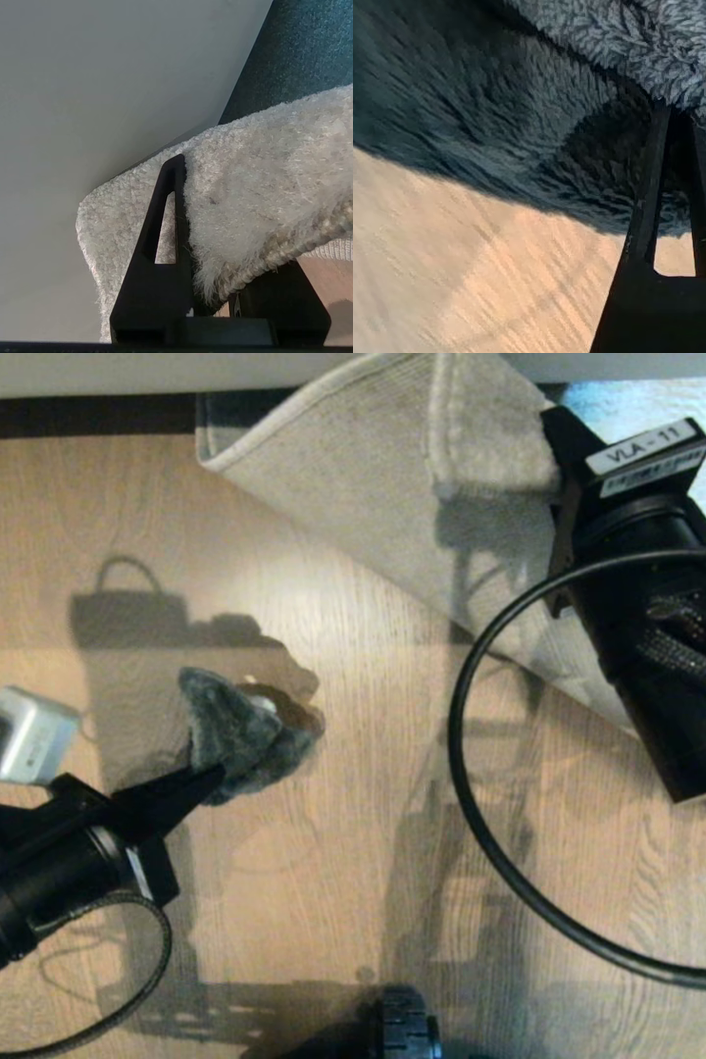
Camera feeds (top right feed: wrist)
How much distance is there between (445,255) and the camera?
379 millimetres

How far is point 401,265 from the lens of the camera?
37.0 cm

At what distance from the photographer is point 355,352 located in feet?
1.260

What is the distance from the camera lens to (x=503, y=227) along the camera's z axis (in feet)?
1.275

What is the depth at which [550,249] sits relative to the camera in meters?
0.412

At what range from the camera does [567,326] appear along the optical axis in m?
0.451

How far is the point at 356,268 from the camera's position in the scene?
0.358 metres

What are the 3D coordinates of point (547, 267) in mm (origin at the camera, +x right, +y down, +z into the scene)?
(14, 58, 418)

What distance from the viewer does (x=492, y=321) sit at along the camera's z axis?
417 millimetres

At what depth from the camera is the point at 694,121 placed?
0.375ft
